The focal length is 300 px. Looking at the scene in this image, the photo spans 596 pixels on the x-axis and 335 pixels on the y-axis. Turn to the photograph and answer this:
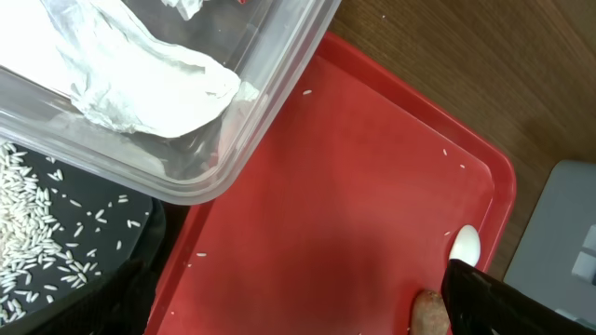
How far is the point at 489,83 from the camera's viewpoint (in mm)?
306

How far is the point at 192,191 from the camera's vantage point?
116 millimetres

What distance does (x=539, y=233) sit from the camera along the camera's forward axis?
34.5cm

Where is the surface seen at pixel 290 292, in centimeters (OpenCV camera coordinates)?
(-0.7, 10.3, 24.9)

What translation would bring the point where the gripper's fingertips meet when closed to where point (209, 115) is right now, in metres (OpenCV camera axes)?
(-0.052, -0.065, 0.085)

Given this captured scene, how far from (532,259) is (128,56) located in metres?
0.435

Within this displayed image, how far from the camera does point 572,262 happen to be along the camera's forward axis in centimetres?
31.3

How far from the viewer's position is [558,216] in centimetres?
33.9

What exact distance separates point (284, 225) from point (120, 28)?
0.555ft

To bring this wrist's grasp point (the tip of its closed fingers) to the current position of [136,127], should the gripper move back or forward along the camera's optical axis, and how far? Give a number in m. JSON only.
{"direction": "forward", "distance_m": 0.077}

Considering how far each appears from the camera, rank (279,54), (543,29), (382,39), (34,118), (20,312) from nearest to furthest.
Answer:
(279,54) < (34,118) < (20,312) < (382,39) < (543,29)

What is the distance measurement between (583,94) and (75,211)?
0.535 m

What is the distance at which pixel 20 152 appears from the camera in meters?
0.172

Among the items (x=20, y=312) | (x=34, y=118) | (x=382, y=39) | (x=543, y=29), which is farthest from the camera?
(x=543, y=29)

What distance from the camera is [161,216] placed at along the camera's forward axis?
205 millimetres

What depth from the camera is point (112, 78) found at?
173 mm

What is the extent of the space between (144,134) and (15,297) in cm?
12.2

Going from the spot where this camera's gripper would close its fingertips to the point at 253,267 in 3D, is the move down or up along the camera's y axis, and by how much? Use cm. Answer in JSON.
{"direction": "down", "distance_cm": 4.4}

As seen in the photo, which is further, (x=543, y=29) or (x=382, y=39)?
(x=543, y=29)

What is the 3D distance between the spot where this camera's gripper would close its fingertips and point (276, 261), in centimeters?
15.3

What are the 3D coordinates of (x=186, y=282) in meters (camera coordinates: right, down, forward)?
(-0.081, 0.083, 0.218)

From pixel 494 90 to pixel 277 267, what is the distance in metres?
0.280

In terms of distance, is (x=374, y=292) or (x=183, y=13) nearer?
(x=183, y=13)

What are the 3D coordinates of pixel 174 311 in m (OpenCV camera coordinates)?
(-0.089, 0.103, 0.216)

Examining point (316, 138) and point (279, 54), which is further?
point (316, 138)

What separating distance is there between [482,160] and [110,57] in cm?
33.5

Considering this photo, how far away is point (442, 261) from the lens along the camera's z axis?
0.310 meters
